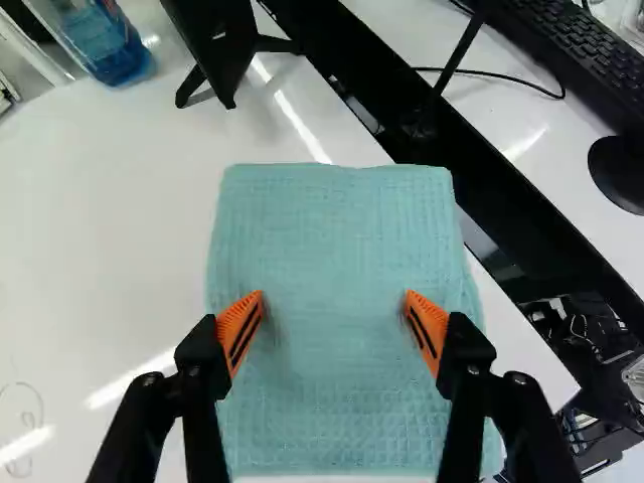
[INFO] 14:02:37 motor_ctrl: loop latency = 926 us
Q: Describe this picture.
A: Two black gripper arms with orange tips reach over a light teal cloth on a white table, with a black keyboard and stands in the background.
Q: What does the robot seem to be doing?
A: It seems to be folding or smoothing out a cloth.
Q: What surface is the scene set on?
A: A glossy white tabletop
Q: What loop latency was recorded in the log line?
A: 926 us
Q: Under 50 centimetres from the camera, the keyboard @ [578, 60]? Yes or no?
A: yes
